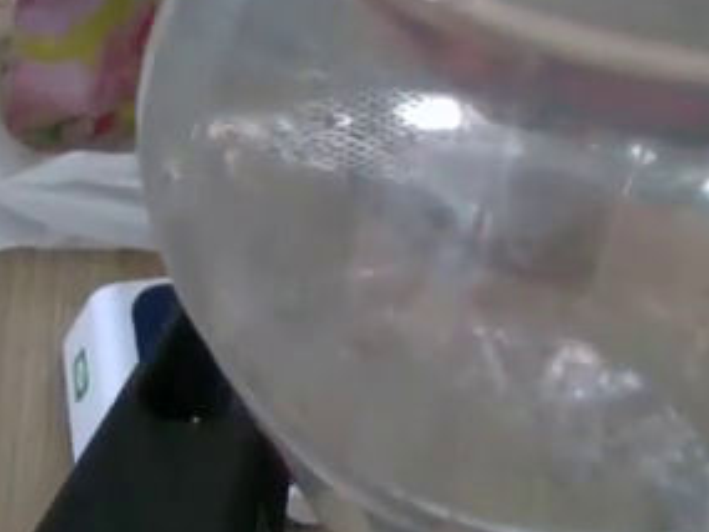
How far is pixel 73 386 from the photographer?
361 millimetres

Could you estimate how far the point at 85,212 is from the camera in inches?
15.23

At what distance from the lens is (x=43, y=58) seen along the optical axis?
14.54 inches

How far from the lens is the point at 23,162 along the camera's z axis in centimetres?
38.0

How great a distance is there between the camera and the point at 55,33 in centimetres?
36.3

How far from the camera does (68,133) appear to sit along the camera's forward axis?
0.41 m

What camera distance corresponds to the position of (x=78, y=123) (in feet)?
1.33

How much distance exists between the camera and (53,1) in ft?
1.15

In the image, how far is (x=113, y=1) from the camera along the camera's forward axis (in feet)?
1.20
